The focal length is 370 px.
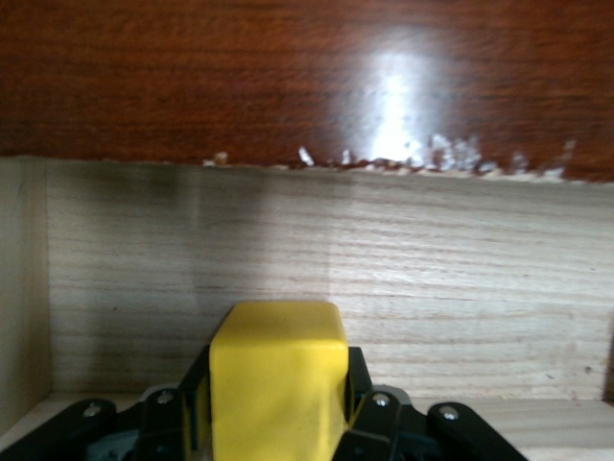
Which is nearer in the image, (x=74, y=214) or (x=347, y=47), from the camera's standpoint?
(x=347, y=47)

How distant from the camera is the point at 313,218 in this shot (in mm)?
183

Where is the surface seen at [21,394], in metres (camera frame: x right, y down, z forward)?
(-0.129, 0.072, 0.164)

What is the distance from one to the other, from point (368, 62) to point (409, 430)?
10.1 cm

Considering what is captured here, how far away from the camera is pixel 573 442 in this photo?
172 millimetres

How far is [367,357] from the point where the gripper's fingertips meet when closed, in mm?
51

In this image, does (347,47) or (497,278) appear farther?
(497,278)

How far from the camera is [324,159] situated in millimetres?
96

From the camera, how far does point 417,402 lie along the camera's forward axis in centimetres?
19.5

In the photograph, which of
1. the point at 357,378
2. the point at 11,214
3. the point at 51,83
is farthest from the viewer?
the point at 11,214

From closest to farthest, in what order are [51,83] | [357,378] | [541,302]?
[51,83], [357,378], [541,302]

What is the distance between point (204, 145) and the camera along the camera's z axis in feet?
0.31

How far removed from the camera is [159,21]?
0.299 feet

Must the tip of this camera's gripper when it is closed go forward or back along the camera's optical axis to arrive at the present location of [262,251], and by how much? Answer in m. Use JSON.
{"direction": "forward", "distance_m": 0.020}

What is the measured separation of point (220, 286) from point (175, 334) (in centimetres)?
3.4

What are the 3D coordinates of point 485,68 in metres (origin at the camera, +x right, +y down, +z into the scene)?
(0.047, -0.043, 0.098)

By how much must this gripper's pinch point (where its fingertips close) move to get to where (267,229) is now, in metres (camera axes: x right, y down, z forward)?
(-0.010, -0.061, 0.019)

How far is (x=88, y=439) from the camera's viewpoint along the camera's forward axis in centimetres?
10.0

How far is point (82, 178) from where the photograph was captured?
0.17m

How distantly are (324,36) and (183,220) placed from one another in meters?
0.12

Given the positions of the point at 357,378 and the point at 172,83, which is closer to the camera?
the point at 172,83

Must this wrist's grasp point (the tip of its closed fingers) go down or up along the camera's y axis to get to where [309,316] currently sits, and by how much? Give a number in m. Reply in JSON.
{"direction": "up", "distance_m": 0.023}

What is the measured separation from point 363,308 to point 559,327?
11.0 cm

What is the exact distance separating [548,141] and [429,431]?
8.8cm

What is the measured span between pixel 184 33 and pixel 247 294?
124mm

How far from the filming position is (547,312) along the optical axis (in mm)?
198

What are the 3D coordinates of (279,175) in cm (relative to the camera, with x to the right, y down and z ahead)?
(-1.4, -2.7, 18.0)
